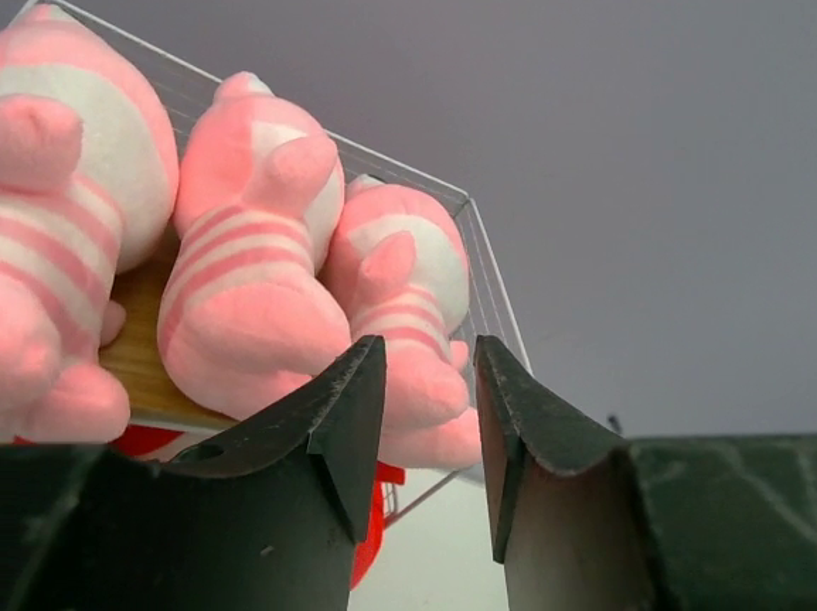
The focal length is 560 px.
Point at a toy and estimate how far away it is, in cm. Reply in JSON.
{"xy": [395, 273], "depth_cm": 28.3}
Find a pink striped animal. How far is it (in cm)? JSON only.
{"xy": [96, 125], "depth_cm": 21.3}
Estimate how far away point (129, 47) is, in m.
0.331
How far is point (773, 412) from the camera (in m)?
0.791
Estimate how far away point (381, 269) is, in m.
0.281
